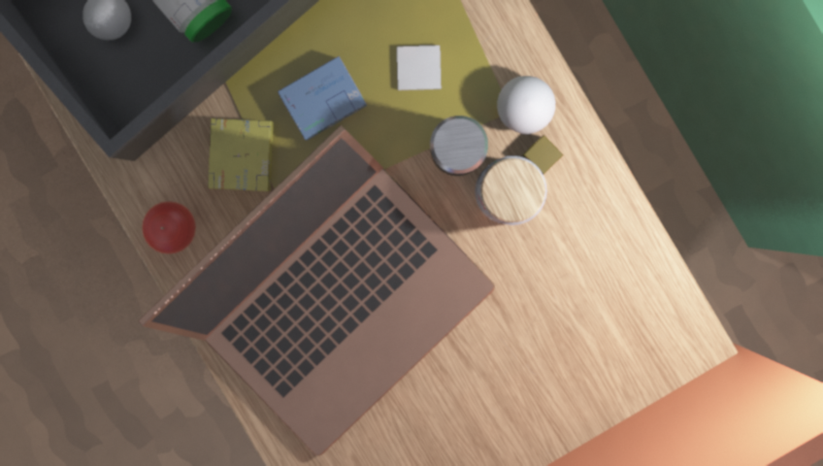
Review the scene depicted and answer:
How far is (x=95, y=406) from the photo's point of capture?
7.599 feet

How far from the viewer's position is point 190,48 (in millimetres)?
1505

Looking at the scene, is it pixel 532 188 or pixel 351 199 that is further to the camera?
pixel 351 199

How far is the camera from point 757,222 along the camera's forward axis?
2.116 metres

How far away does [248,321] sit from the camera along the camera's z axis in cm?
150.1

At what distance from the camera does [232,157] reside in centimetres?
148.3

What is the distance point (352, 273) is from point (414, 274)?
0.076 metres

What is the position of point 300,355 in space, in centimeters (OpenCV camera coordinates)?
(-13.6, 15.1, 150.1)

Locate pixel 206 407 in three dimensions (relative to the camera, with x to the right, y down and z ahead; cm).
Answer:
(-38.8, 33.0, 231.3)

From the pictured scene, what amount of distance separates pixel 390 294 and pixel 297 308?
0.116 metres

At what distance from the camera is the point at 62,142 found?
2307 mm

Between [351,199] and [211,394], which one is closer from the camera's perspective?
[351,199]

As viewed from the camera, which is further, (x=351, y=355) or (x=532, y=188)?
(x=351, y=355)

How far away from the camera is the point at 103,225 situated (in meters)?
2.309

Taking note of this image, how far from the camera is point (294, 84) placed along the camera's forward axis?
1.480 meters

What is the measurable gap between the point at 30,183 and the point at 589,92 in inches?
42.00

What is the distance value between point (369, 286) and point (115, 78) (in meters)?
0.405
